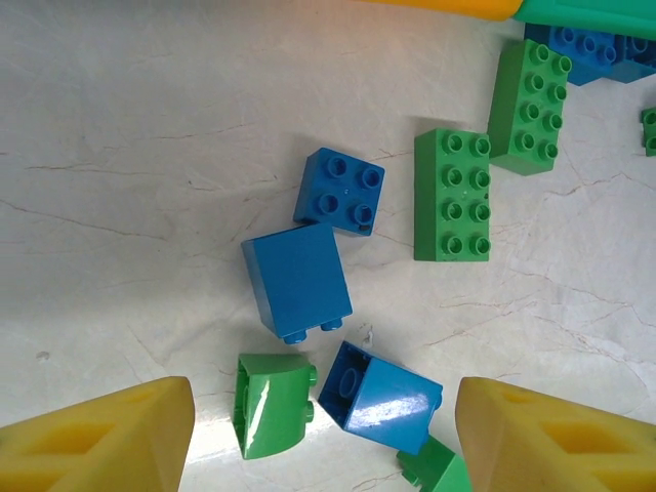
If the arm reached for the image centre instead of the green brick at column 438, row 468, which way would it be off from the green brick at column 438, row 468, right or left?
Left
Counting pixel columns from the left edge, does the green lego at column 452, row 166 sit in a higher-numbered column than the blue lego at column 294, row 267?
Yes
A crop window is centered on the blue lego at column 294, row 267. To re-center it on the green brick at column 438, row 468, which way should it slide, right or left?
Right
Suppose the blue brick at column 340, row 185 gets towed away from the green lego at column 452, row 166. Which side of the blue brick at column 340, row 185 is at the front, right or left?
Left
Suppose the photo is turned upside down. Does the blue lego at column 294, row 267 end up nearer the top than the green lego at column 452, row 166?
Yes
